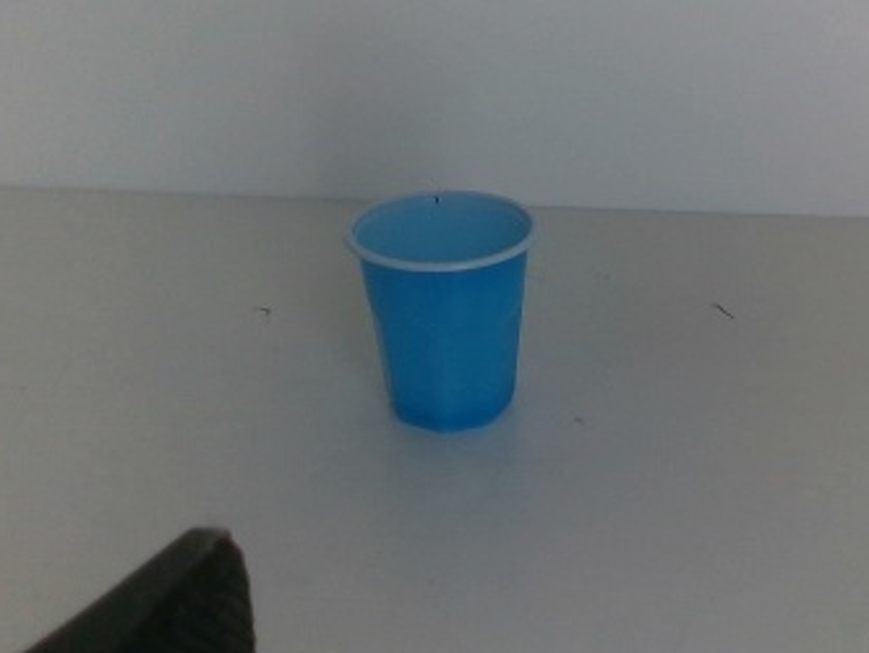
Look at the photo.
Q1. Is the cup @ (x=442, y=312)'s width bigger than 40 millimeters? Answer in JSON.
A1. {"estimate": true}

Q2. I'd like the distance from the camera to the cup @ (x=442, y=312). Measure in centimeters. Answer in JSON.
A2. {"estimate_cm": 41.4}

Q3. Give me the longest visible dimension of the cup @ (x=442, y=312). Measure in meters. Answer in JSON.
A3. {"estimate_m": 0.092}

